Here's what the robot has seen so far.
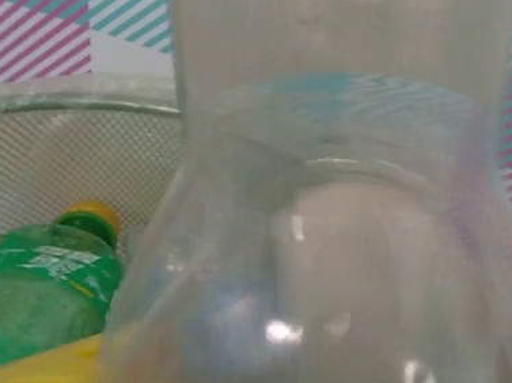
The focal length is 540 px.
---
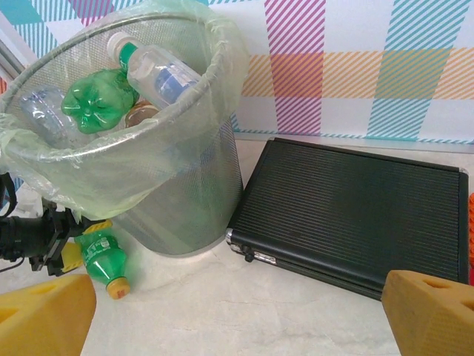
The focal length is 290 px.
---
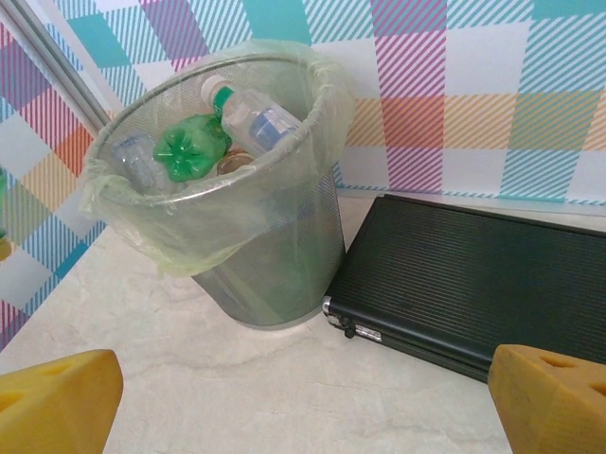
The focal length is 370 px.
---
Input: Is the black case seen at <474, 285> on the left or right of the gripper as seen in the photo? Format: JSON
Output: {"estimate": "right"}
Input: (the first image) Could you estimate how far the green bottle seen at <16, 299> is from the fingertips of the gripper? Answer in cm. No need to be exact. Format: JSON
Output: {"estimate_cm": 13}
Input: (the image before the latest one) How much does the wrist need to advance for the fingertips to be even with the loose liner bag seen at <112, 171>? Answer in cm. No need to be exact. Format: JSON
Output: {"estimate_cm": 17}
